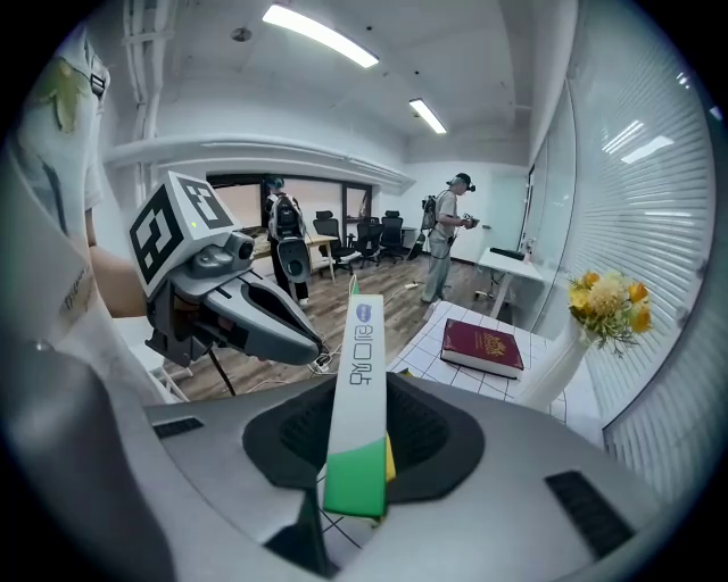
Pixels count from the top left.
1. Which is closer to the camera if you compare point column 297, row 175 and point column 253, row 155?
Point column 253, row 155
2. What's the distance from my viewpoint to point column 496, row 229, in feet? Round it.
11 ft
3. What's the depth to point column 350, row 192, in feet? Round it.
12 ft
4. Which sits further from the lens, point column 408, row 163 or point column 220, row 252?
Point column 408, row 163
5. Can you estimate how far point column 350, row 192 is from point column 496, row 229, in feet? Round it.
11 ft
